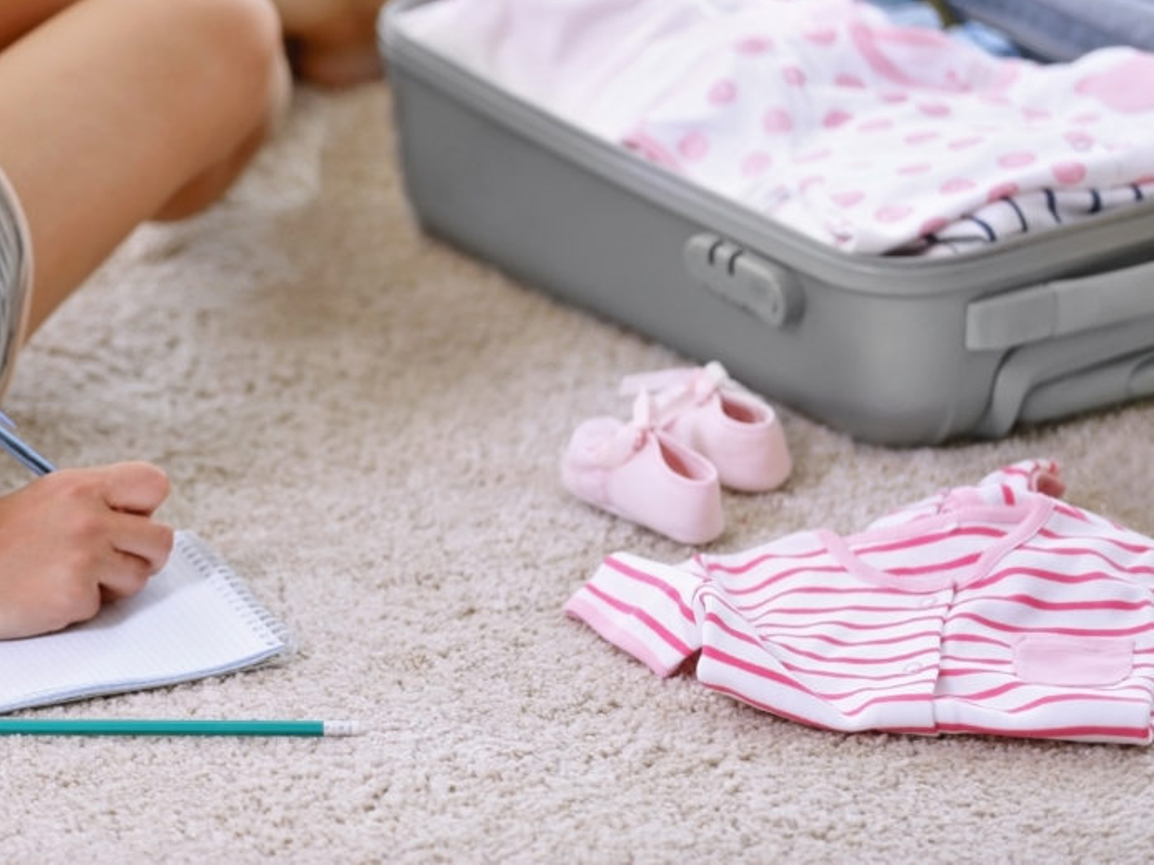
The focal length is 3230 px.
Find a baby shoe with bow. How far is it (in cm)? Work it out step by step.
Pixel: (719, 424)
Edge pixels: (633, 374), (787, 475)
Span in pixels = √((787 - 633)² + (475 - 374)²) = 184 px
Real span ≈ 9.3 cm
Distance from the camera = focal length × real span / span in pixels = 3230 × 9.3 / 184 = 163.3 cm
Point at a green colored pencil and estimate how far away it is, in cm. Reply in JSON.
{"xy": [168, 726], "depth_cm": 142.6}
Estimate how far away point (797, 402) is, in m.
1.674
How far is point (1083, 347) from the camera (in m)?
1.623
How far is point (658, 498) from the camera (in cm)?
156.5
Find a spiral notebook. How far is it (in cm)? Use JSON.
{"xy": [44, 664], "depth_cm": 145.7}
